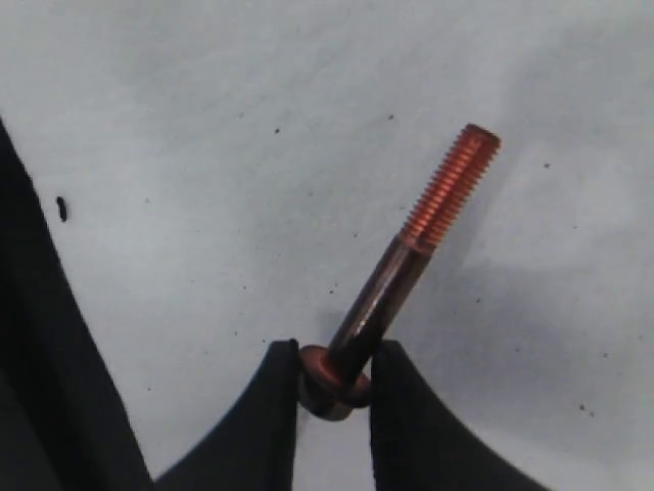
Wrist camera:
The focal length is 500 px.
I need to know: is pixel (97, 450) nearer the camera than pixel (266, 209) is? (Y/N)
N
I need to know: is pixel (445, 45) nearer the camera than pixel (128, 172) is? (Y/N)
Y
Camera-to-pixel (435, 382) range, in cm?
Its depth is about 17.6 centimetres.
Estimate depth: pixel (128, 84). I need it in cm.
Roughly 15.4 centimetres from the viewpoint.
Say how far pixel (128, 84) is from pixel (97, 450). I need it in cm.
About 15.3 centimetres apart.
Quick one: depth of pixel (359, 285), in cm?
Maybe 16.6 centimetres.
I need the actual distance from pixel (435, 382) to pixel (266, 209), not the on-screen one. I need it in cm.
It comes to 8.4 centimetres.
